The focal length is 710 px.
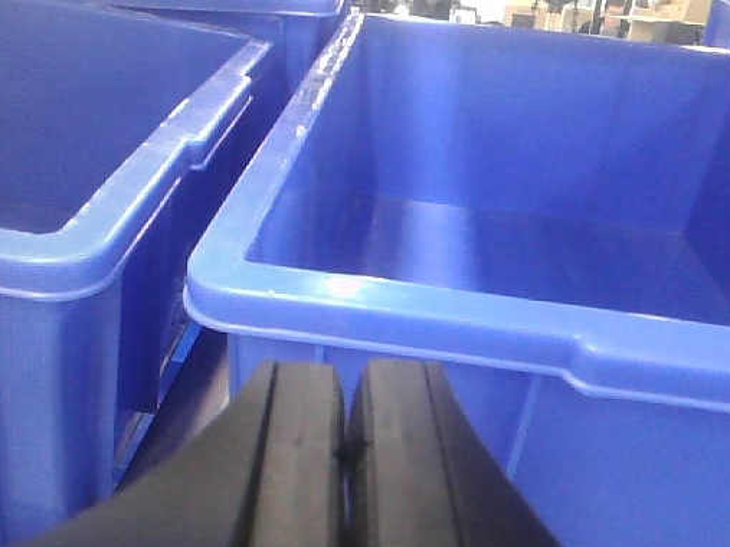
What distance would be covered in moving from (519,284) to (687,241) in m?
0.195

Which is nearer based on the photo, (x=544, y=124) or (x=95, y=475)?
(x=95, y=475)

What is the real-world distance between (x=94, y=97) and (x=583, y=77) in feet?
1.317

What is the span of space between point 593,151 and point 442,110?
139 millimetres

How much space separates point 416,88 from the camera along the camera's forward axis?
2.068 feet

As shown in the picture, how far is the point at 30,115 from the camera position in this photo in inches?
21.27

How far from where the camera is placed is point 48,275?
0.221 metres

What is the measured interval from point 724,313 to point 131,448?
0.444m

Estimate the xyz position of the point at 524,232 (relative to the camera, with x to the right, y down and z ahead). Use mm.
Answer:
(143, -37, 650)

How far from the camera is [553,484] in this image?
24.8 centimetres

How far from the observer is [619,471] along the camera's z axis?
242 mm

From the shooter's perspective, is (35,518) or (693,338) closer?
(693,338)

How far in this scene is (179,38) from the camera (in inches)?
20.06

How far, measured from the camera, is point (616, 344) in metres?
0.212

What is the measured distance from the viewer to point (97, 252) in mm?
229

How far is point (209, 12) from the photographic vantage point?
0.520 meters

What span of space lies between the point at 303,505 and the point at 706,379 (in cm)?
16.5

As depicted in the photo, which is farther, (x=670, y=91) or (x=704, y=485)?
(x=670, y=91)

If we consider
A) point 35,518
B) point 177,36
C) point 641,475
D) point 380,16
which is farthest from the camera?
point 380,16

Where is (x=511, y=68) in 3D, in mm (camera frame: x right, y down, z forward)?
(126, -176, 618)

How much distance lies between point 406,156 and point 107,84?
270 mm

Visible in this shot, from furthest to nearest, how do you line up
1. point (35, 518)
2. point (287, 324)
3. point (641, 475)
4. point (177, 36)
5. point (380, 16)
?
point (380, 16), point (177, 36), point (35, 518), point (641, 475), point (287, 324)

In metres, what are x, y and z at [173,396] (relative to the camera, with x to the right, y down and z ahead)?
(-0.106, 0.068, 0.395)
